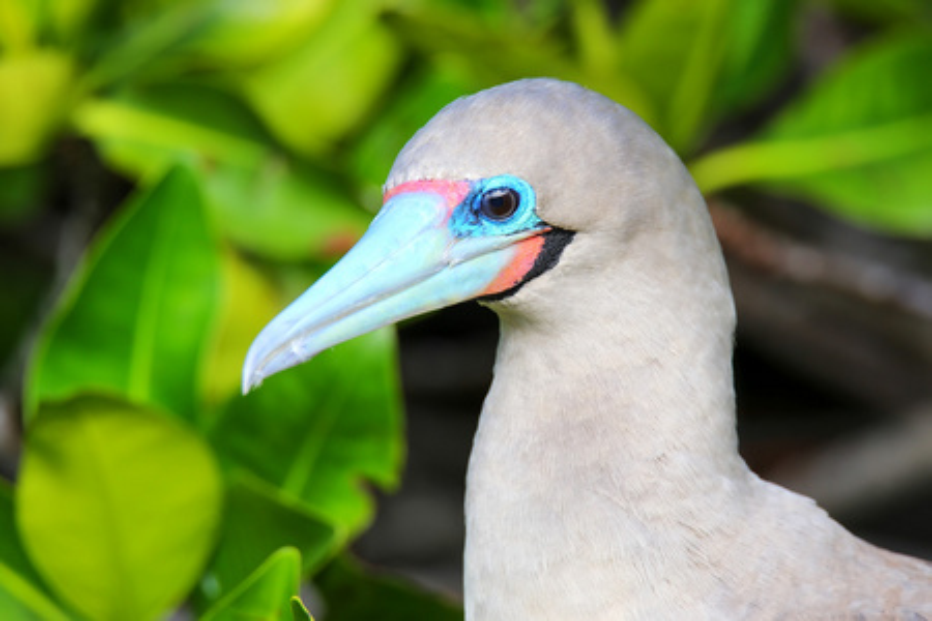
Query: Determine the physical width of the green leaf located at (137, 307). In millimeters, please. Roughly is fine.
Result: Approximately 54 mm
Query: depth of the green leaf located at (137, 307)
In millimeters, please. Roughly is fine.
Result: Approximately 827 mm
